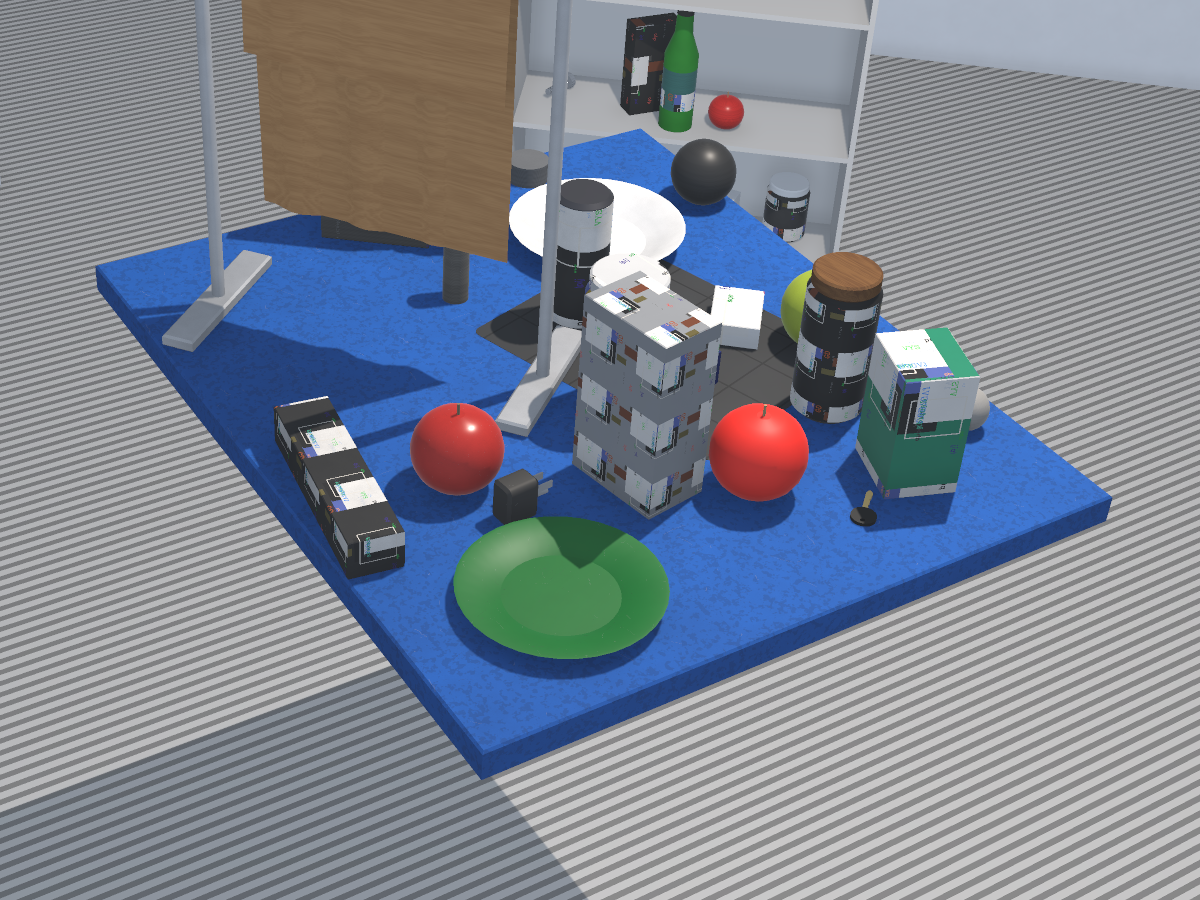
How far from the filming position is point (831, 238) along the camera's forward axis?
3.759 meters

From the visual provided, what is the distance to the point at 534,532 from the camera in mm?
1607

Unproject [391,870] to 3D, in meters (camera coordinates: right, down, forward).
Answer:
(-0.261, 0.527, 2.527)

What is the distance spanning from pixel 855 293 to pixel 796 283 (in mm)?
154

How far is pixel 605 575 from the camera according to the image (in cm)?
158.3

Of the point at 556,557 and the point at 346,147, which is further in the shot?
the point at 346,147

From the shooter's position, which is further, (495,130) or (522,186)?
(522,186)

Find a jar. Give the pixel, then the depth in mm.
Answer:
[837,337], 1709 mm

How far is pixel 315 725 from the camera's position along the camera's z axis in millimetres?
2719

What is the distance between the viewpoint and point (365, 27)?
1626 millimetres

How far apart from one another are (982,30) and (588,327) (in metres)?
3.037

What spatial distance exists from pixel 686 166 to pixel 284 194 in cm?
44.1

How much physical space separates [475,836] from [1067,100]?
8.083 ft

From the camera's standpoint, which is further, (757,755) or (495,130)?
(757,755)

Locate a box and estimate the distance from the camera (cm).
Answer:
(645, 392), 158.6 cm

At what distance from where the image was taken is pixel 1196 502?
10.642ft

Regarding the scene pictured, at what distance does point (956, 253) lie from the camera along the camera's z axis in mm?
3813

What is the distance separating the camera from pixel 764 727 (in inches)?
109.14

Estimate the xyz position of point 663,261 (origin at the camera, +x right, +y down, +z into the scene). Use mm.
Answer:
(62, -184, 1967)
